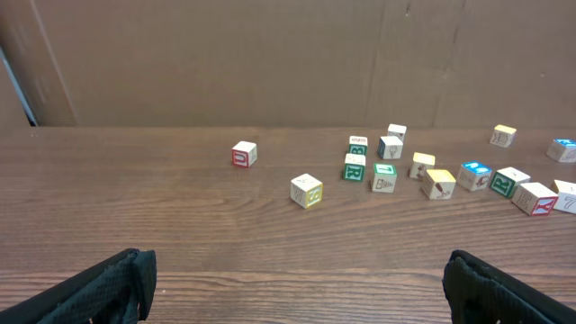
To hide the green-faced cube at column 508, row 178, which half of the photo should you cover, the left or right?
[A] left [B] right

[B] right

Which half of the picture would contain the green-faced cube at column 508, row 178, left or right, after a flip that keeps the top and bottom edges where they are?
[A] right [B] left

[B] left

